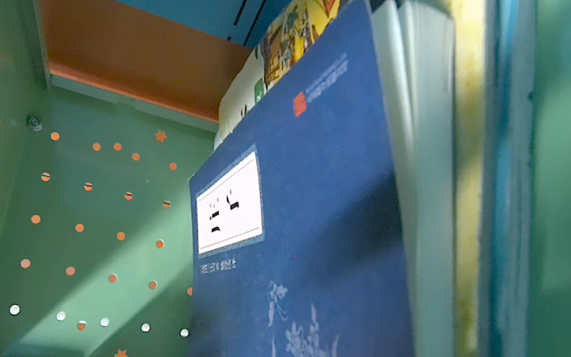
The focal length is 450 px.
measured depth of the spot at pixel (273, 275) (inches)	6.0
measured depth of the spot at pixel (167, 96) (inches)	14.6
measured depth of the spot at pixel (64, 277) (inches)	12.0
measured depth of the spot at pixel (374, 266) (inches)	4.1
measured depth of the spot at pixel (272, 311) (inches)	5.9
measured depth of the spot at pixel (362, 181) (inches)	4.4
